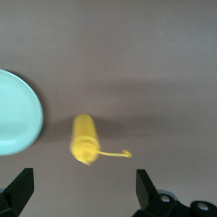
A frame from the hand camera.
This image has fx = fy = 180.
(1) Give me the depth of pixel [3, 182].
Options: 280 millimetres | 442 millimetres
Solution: 442 millimetres
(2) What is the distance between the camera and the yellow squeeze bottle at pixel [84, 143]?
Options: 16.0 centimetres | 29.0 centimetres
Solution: 29.0 centimetres
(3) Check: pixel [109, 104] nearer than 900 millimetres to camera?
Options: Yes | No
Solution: Yes
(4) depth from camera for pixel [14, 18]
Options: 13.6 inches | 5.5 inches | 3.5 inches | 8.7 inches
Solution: 13.6 inches
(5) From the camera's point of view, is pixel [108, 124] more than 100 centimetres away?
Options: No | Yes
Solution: No
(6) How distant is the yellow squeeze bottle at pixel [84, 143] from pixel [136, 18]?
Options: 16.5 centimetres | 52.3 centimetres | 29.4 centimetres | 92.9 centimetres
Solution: 29.4 centimetres
